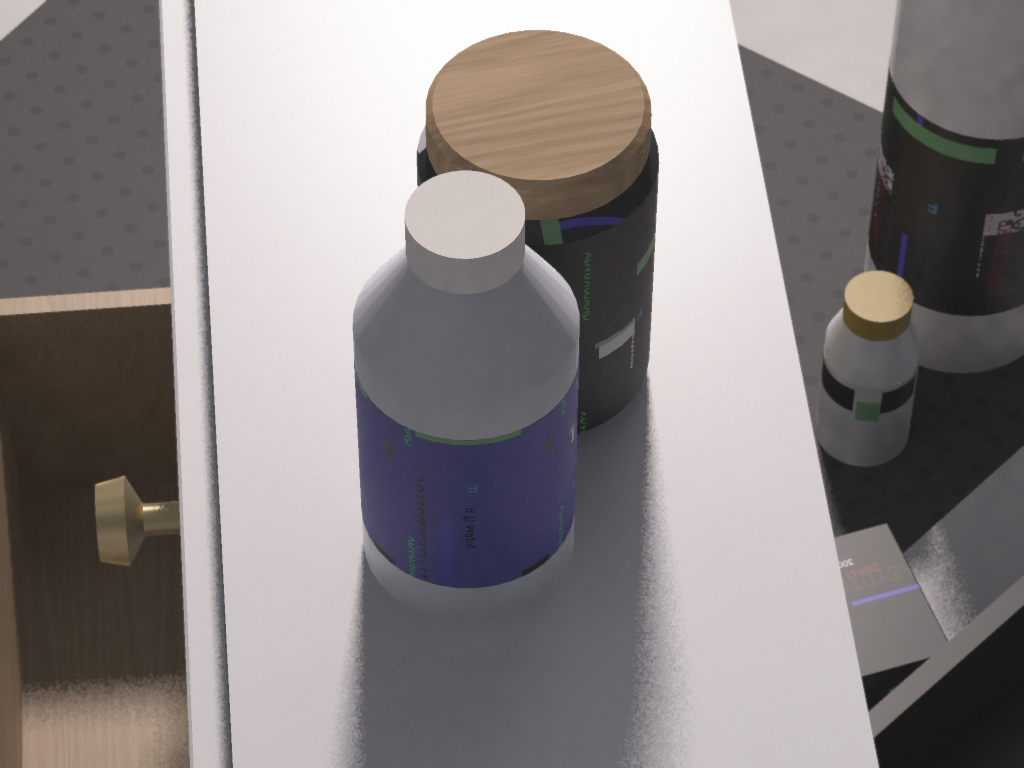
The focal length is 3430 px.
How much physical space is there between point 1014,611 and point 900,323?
0.153m

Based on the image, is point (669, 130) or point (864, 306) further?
point (864, 306)

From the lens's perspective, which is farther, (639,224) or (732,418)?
(732,418)

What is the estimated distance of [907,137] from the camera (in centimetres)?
150.2

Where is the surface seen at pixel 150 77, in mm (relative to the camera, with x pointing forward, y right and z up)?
(1718, -181, 154)

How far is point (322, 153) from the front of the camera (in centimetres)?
104.5

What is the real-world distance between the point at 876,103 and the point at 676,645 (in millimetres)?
2007

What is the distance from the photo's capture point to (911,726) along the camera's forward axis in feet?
4.571

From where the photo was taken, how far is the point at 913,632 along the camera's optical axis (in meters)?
1.458

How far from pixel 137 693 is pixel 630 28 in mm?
346

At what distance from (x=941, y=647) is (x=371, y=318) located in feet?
2.080

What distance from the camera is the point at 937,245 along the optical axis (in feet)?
5.030

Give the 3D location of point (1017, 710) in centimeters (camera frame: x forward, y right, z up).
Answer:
(146.4, 21.6, -13.9)

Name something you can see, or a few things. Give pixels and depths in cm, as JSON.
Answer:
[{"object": "bottle", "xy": [869, 372], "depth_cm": 150.8}]

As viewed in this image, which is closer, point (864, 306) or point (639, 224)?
point (639, 224)

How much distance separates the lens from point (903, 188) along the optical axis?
1525 mm

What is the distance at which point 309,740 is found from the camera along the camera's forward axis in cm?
90.6

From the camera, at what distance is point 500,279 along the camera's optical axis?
851mm
